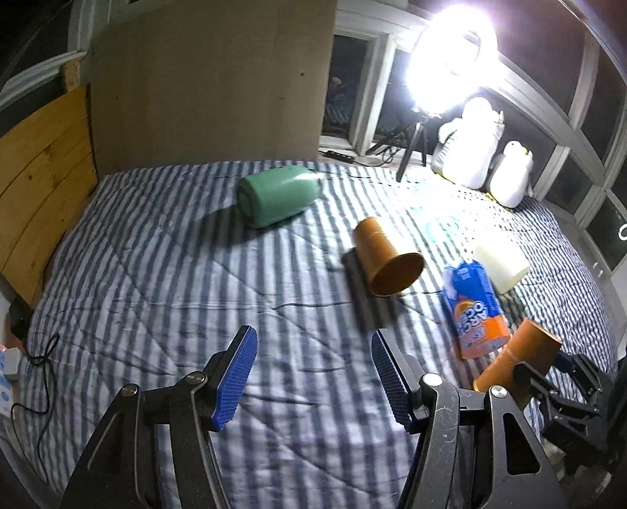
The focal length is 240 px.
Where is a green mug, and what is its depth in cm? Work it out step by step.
Position in the image: (278, 200)
Endpoints: (268, 169), (288, 219)
Size in pixels = sqrt((288 - 268)**2 + (219 - 169)**2) = 54 px
True size ~ 7.7 cm
Depth = focal length * true size / size in pixels = 240 * 7.7 / 54 = 34.2 cm
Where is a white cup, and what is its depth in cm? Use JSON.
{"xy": [502, 262], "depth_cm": 30.1}
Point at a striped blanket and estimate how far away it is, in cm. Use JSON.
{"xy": [157, 255], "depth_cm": 28.3}
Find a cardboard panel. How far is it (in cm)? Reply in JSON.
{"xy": [212, 82], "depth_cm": 34.2}
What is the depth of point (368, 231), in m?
0.29
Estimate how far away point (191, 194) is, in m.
0.37
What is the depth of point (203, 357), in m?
0.21
